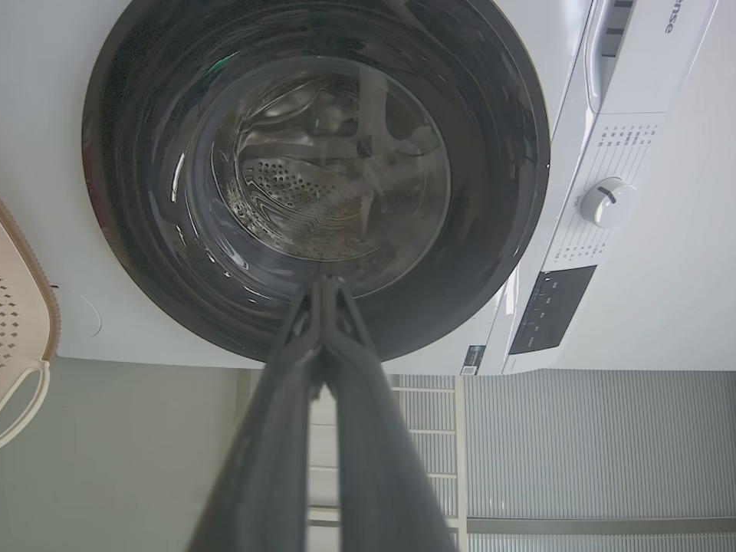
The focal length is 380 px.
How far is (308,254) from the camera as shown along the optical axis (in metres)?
0.532

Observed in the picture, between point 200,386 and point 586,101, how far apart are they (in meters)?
1.284

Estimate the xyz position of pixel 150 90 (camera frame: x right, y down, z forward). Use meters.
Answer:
(-0.211, -0.182, 0.340)

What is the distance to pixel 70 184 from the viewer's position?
41.3cm

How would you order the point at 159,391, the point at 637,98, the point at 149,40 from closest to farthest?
the point at 149,40
the point at 637,98
the point at 159,391

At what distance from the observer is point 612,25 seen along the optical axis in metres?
0.353

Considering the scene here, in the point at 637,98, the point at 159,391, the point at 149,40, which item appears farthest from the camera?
the point at 159,391

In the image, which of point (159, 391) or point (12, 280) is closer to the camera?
point (12, 280)

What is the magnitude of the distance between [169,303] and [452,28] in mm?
439

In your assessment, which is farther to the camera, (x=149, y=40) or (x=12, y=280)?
(x=12, y=280)

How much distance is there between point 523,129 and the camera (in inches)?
14.54

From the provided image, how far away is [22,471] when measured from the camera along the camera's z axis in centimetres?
55.0

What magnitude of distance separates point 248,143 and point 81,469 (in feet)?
2.421

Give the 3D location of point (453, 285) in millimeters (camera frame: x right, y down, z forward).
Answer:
(103, 11, 471)

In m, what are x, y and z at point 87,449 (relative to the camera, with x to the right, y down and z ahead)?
(-0.571, 0.358, 0.711)

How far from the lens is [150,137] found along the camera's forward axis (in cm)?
36.9

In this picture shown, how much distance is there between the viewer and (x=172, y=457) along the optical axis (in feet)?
3.478

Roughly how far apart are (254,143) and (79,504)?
31.33 inches

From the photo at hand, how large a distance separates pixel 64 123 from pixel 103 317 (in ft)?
0.945

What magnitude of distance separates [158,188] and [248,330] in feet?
0.708

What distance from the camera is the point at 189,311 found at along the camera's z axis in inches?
18.86

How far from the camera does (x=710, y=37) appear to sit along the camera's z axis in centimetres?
38.0

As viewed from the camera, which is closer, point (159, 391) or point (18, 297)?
point (18, 297)
